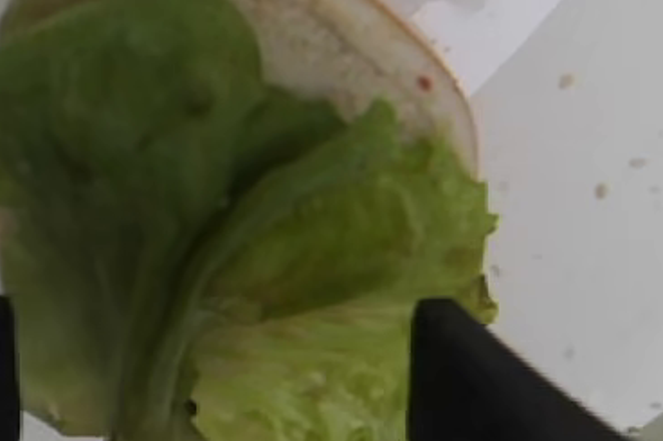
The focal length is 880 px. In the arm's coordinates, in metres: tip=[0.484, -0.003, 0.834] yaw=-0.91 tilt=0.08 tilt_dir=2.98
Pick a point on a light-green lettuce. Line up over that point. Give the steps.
Light-green lettuce: pixel (211, 261)
Where the gripper would land: (220, 294)
Offset right in the image ~ -0.001 m
Offset up in the image ~ 0.007 m
Image right, in the arm's axes = (cos(yaw), sin(yaw)) = (cos(-0.91), sin(-0.91)) = (0.614, -0.790)
Image up, in the arm's axes = (-sin(yaw), cos(yaw)) = (0.790, 0.614)
Move = offset right * image right + offset up * image up = -0.001 * (0.614, -0.790) + 0.007 * (0.790, 0.614) = (0.005, 0.005) m
Target = tip + move = (0.484, -0.003) + (0.005, 0.005) = (0.489, 0.002) m
Length of the move = sqrt(0.005**2 + 0.005**2) = 0.007 m
Already lined up (within 0.02 m)? 0.007 < 0.02, so yes
